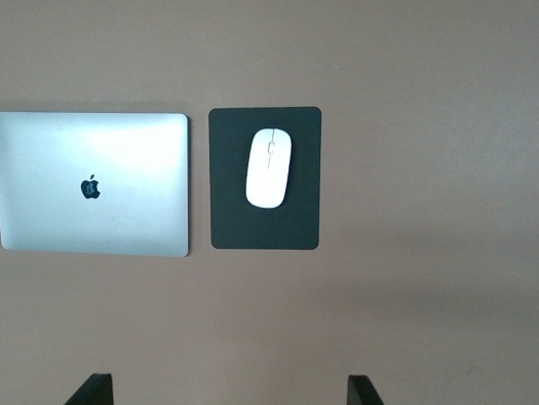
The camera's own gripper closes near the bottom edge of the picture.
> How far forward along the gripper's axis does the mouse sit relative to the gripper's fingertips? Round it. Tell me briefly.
Close to 0.43 m.
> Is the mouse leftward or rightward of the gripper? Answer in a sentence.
The answer is right.
